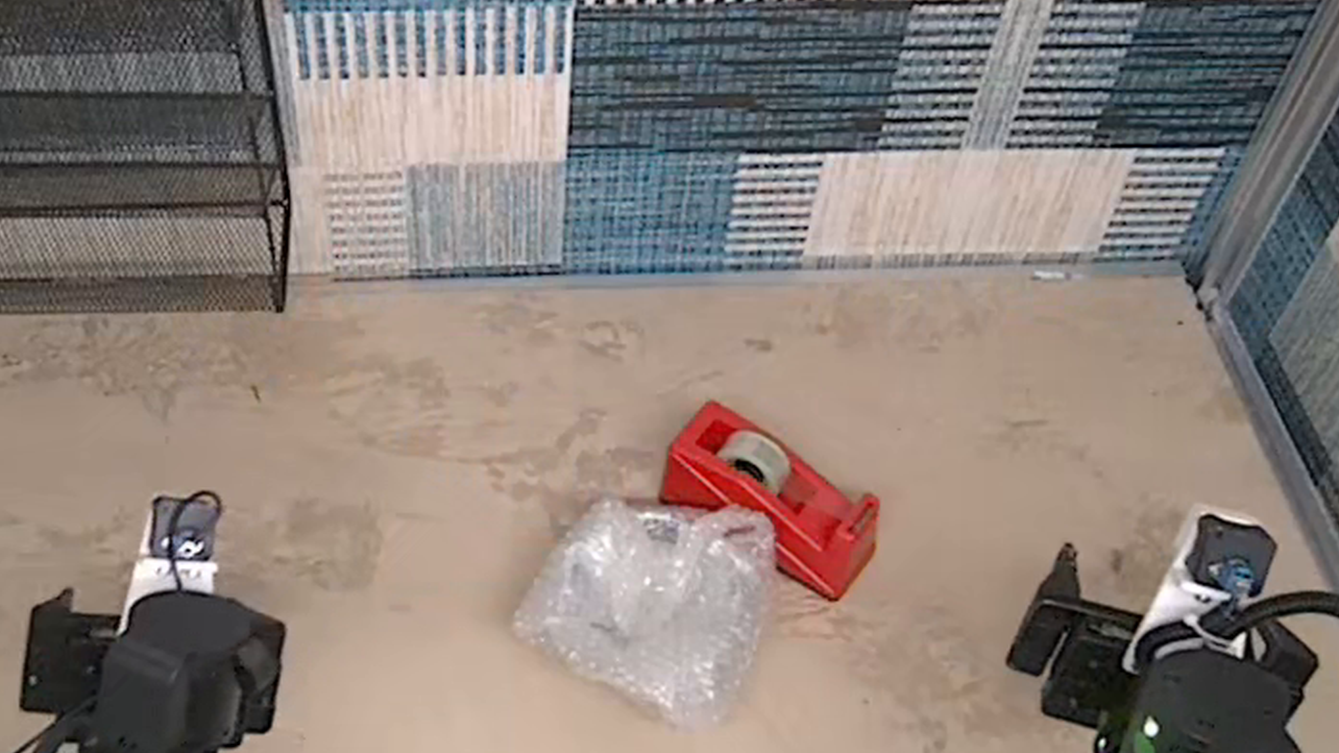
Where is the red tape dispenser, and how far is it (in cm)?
(827, 533), 100.7 cm
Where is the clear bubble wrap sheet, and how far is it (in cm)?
(654, 607), 97.6 cm
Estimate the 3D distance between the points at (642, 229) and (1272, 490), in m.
0.53
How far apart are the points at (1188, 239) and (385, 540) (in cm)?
74.5
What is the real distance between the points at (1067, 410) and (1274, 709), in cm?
52.2
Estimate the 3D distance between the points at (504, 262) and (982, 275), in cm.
41.4
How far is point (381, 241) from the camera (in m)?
1.24
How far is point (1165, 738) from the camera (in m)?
0.64
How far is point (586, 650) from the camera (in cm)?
92.5
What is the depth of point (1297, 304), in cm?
116.5
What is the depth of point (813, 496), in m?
1.03
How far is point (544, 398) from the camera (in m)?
1.16
